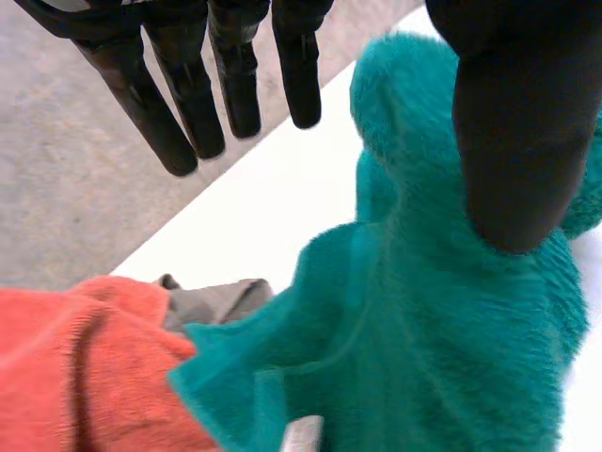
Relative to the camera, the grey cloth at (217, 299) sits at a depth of 34.0 centimetres.
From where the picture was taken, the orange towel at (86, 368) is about 21.3 centimetres away.
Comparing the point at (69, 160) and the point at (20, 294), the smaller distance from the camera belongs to the point at (20, 294).
